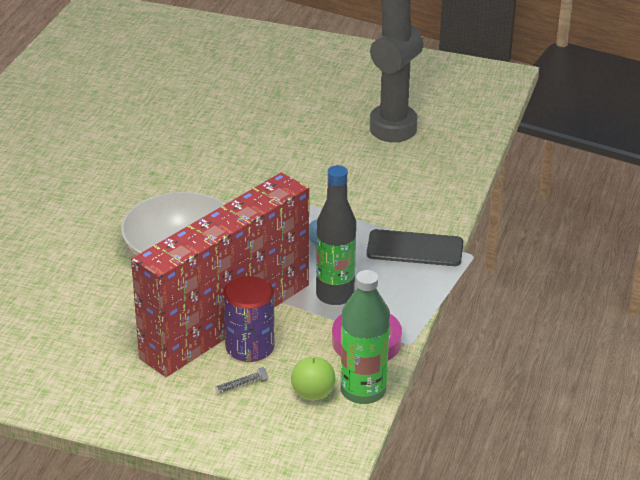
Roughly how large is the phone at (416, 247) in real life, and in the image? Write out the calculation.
Actual size ≈ 15.2 cm
Endpoints: (368, 243), (461, 251)
Apparent size = √((461 − 368)² + (251 − 243)²) = 93 px
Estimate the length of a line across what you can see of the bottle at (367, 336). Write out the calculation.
Actual size ≈ 6.4 cm
Endpoints: (342, 336), (388, 337)
Apparent size = √((388 − 342)² + (337 − 336)²) = 46 px
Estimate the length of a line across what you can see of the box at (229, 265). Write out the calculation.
Actual size ≈ 31.5 cm
Endpoints: (136, 326), (308, 214)
Apparent size = √((308 − 136)² + (326 − 214)²) = 205 px
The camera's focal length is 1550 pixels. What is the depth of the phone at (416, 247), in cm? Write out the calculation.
Distance from the camera = focal length × actual size / apparent size = 1550 × 15.2 / 93 = 253.3 cm
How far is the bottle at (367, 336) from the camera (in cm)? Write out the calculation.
Distance from the camera = focal length × actual size / apparent size = 1550 × 6.4 / 46 = 215.7 cm
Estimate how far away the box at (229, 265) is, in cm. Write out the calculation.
Distance from the camera = focal length × actual size / apparent size = 1550 × 31.5 / 205 = 238.2 cm
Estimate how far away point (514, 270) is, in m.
3.932
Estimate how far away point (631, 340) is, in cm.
371.7
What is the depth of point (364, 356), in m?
2.163
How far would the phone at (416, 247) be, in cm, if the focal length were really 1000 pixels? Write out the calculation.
Distance from the camera = focal length × actual size / apparent size = 1000 × 15.2 / 93 = 163.4 cm
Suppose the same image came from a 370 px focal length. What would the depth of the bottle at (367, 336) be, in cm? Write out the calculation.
Distance from the camera = focal length × actual size / apparent size = 370 × 6.4 / 46 = 51.5 cm
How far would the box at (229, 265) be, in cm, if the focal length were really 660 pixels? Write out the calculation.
Distance from the camera = focal length × actual size / apparent size = 660 × 31.5 / 205 = 101.4 cm
